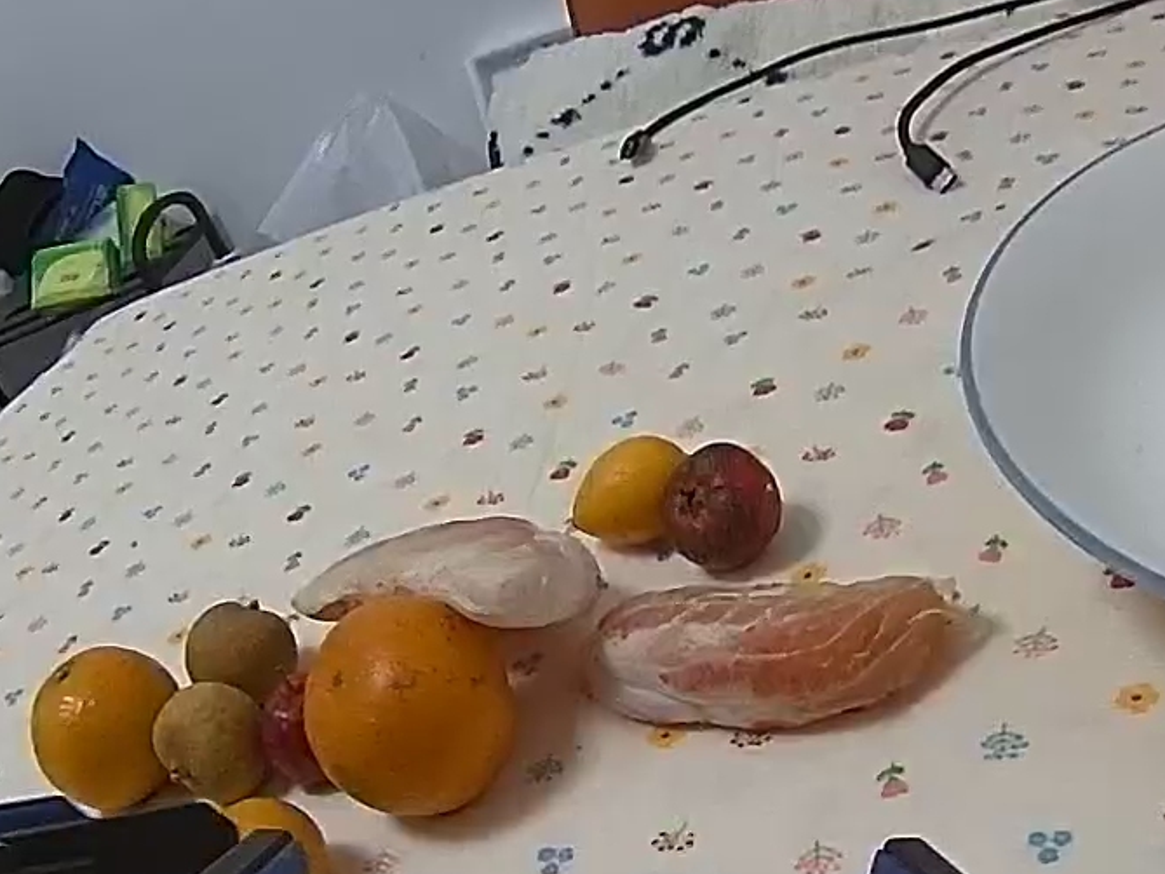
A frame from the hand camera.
If a crop mistakenly cut the small orange at (406, 688) out of the photo, which half was removed, right or left?
left
If the small orange at (406, 688) were knocked directly away from the small yellow fruit at (619, 500), would it slide toward the right or left edge of the picture?
left
If a waterline drawn on the image rose steadily from its bottom edge, which of the small orange at (406, 688) or the dark red fruit at (716, 500) would it reach first?
the small orange
